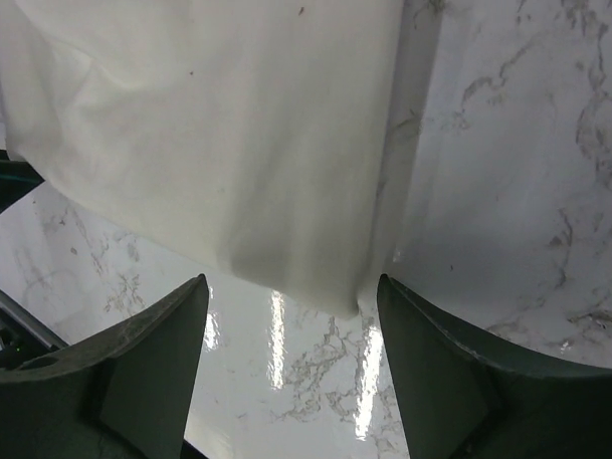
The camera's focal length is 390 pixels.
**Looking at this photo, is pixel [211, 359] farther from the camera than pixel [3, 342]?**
No.

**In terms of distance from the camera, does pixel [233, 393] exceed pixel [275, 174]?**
Yes.

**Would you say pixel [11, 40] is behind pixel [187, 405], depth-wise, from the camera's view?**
Yes.

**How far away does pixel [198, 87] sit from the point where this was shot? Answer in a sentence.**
Pixel [198, 87] lies at roughly 15.5 cm from the camera.

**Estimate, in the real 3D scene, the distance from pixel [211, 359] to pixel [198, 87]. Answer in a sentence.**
distance from pixel [211, 359] to pixel [198, 87] is roughly 16.7 cm

